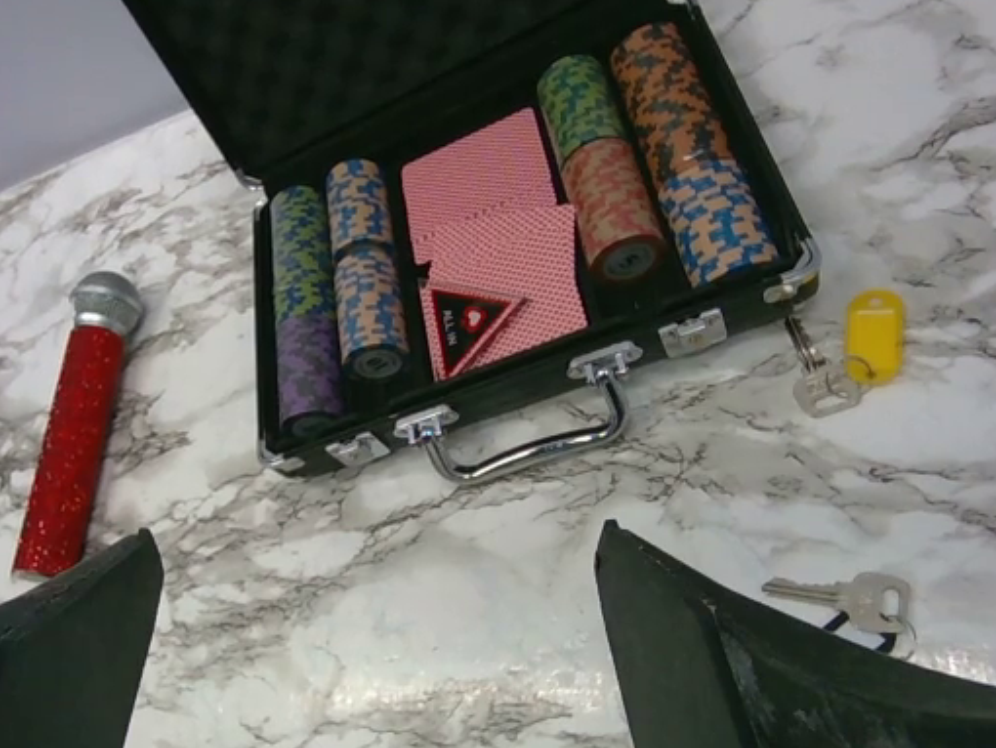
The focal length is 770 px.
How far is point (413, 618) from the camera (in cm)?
39.7
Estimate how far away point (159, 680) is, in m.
0.458
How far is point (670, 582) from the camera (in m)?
0.112
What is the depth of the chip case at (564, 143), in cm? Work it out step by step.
Real span ≈ 30.2 cm
Edges: (254, 243), (739, 88)
Apparent span = √((739 − 254)² + (243 − 88)²) = 509 px
Depth = focal length × real span ÷ apparent span = 770 × 30.2 ÷ 509 = 45.7 cm
